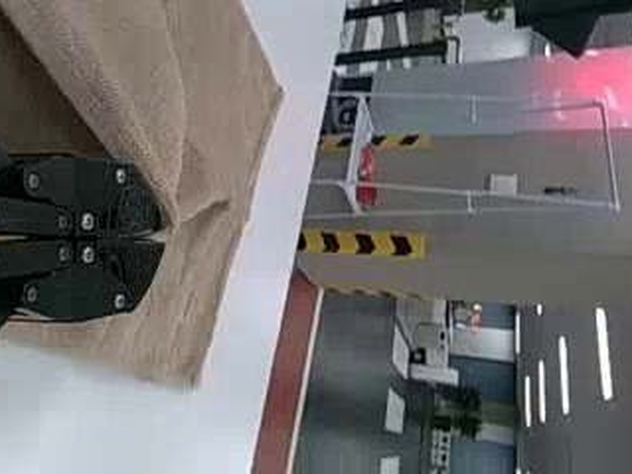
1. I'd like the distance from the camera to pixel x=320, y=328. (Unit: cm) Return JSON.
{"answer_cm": 326.9}
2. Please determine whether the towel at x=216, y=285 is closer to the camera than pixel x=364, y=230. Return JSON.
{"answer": true}
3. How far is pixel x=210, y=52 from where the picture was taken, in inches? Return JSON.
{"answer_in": 13.6}
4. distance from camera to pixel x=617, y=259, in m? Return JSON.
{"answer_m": 1.889}
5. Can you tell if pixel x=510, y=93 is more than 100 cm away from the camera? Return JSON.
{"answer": true}
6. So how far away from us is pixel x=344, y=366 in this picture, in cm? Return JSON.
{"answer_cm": 395.1}
